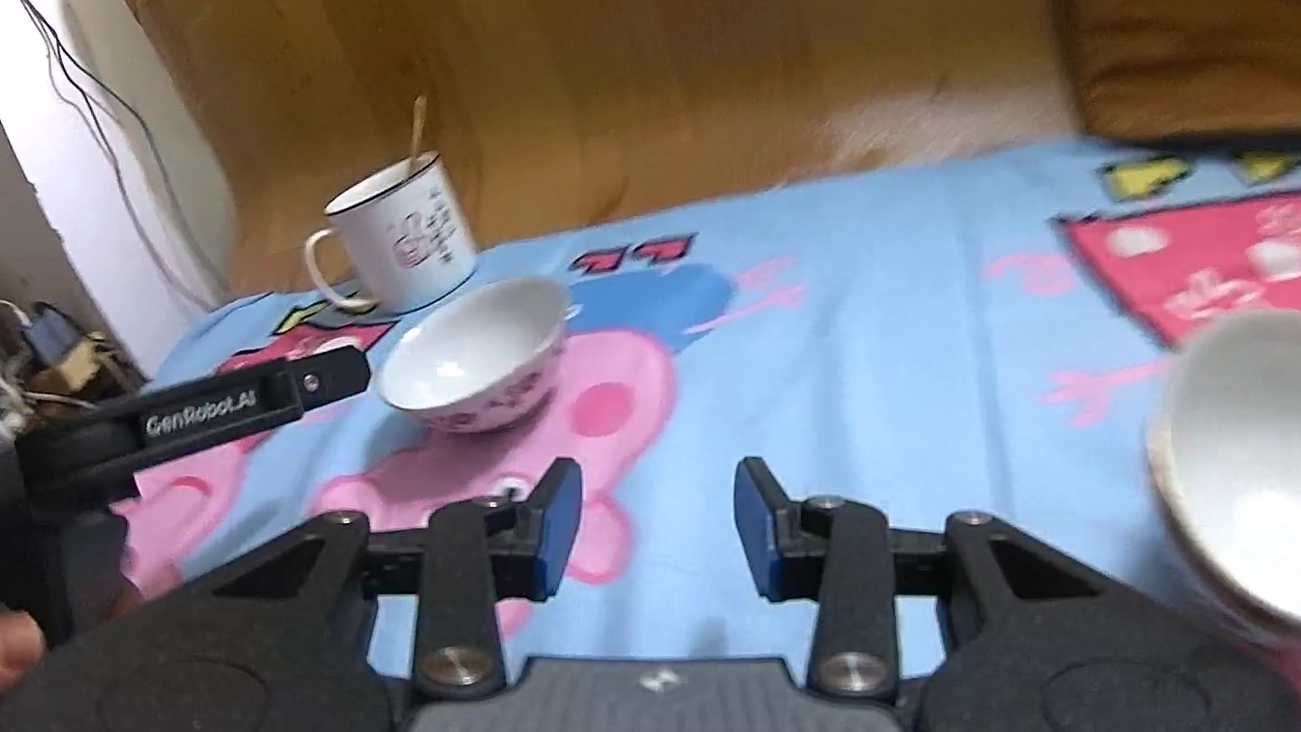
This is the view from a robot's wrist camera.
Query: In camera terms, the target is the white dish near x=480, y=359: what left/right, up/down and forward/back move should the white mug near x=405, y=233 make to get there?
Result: Right by 81 mm, down by 75 mm, back by 107 mm.
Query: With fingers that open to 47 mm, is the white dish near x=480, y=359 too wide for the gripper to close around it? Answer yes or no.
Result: Yes.
